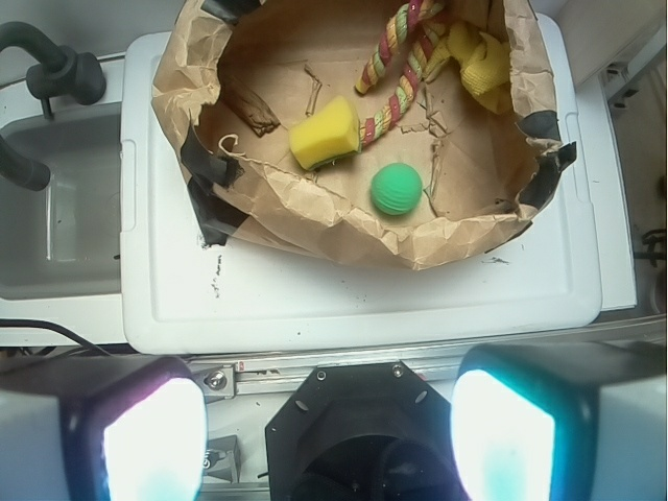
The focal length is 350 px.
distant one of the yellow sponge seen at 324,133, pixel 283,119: pixel 283,119
